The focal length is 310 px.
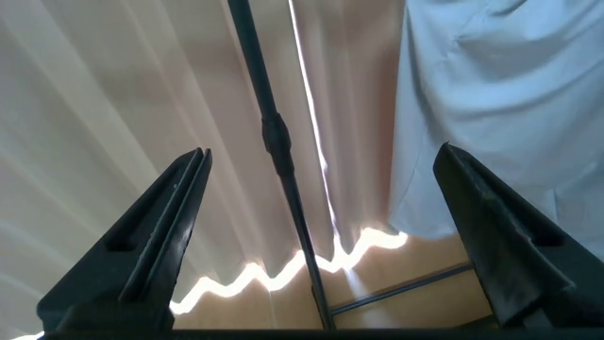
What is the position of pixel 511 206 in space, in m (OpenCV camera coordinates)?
(0.083, 0.014, 0.119)

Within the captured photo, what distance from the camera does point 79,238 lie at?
79.4 cm

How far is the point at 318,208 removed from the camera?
0.909 meters

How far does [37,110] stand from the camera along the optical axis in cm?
58.2

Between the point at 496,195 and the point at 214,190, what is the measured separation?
76.2cm

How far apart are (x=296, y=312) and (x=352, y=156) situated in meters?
0.551

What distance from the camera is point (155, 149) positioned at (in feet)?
2.238

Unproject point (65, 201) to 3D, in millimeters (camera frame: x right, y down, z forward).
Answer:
(-539, 74, 709)

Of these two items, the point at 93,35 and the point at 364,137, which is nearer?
the point at 93,35

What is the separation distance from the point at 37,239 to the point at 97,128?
373 millimetres

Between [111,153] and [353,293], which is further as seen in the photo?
[353,293]

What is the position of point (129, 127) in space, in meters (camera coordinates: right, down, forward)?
(-0.346, -0.086, 0.631)

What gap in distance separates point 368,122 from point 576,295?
0.714 m

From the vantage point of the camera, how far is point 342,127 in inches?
29.54

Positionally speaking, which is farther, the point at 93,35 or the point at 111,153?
the point at 111,153

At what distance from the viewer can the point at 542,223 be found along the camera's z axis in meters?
0.111

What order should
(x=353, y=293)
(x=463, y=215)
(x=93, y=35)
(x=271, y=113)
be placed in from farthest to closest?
(x=353, y=293) → (x=93, y=35) → (x=271, y=113) → (x=463, y=215)

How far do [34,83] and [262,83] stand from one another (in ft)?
1.620

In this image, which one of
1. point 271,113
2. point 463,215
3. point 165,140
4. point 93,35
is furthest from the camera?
point 165,140

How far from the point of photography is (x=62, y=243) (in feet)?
2.599

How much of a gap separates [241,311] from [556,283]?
3.558 feet

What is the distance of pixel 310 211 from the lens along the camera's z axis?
923 millimetres

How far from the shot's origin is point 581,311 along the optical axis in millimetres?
84
